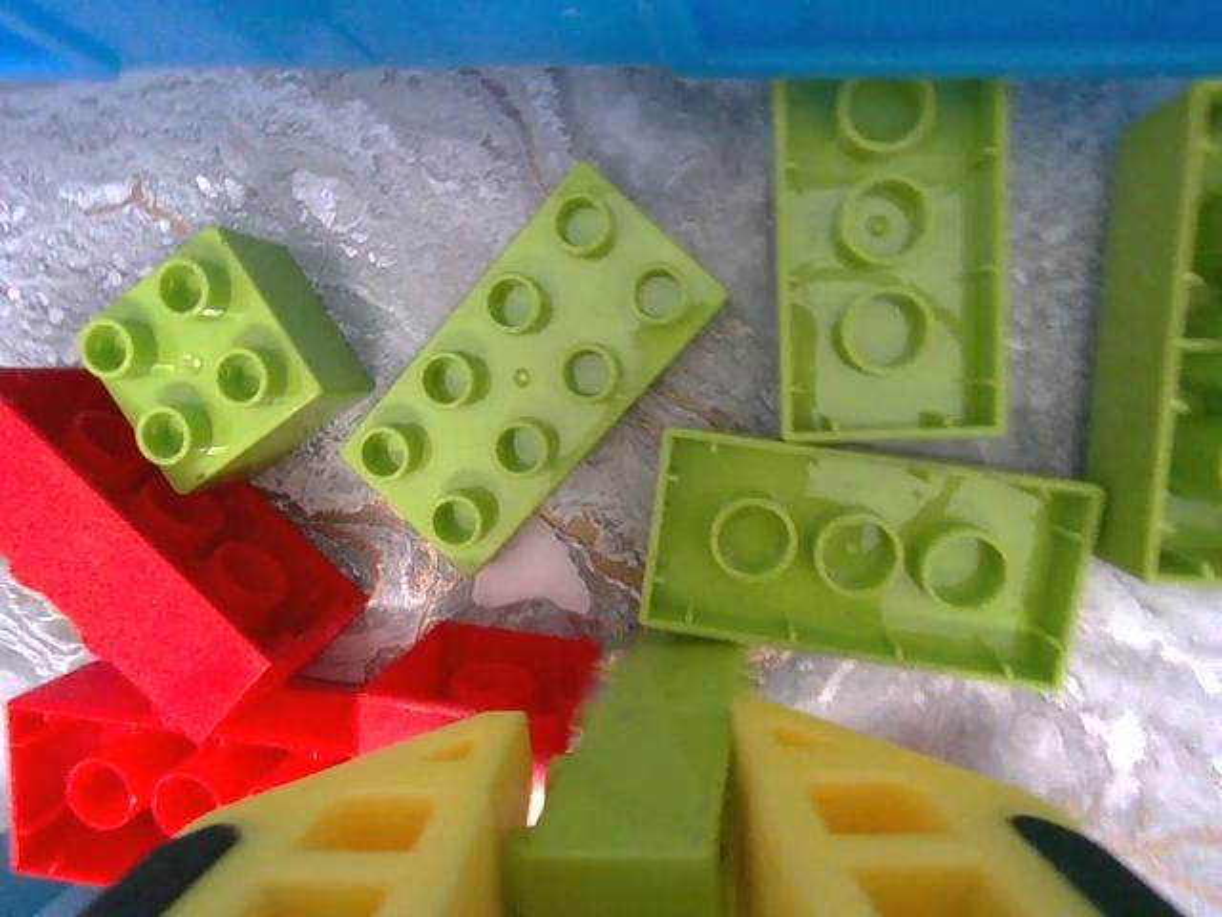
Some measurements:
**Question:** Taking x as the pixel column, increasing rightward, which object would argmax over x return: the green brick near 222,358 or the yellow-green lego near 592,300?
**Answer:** the yellow-green lego

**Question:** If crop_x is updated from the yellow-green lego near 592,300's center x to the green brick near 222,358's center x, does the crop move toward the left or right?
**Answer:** left

